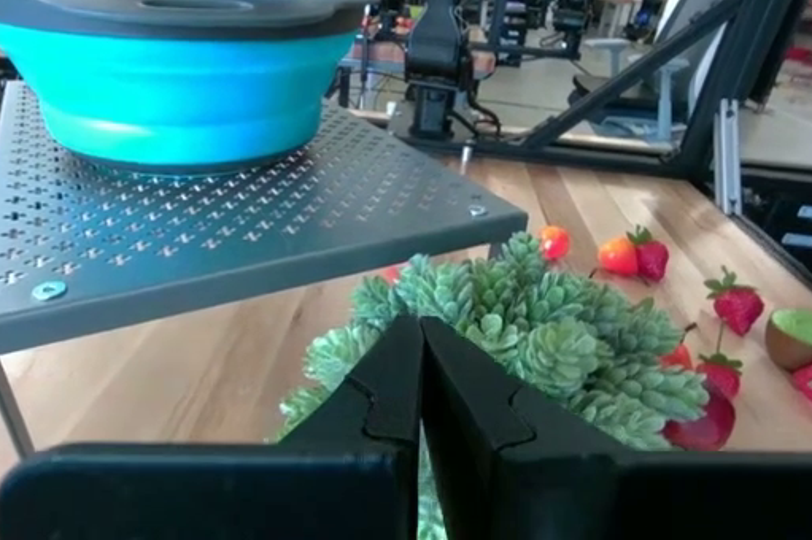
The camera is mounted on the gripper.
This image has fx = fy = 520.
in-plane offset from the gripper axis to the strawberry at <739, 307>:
right: 29 cm; down: 12 cm
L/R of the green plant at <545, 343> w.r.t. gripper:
right
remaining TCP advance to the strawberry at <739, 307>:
28 cm
